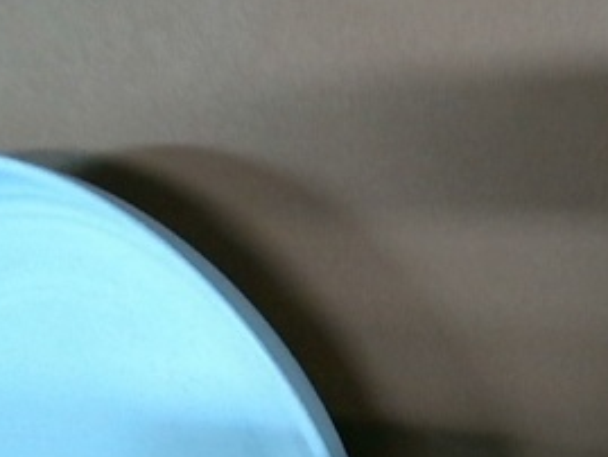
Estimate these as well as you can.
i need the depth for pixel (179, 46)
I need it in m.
0.21 m
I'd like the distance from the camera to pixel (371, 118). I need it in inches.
7 in
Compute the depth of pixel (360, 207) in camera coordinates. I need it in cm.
19 cm
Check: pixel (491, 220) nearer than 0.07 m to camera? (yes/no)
no
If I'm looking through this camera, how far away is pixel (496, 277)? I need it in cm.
18 cm
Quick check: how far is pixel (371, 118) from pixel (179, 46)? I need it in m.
0.05 m
